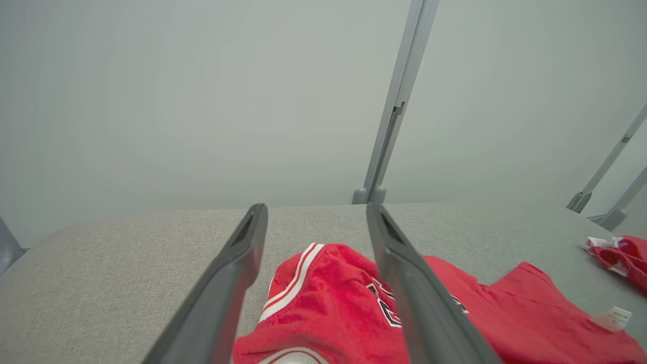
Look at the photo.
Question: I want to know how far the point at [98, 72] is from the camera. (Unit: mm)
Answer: 464

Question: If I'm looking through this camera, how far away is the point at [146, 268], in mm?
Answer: 280

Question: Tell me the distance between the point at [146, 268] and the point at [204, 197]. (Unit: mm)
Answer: 388

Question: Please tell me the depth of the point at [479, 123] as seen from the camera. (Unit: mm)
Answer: 746

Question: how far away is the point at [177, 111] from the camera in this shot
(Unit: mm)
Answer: 534

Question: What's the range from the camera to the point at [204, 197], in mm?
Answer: 648

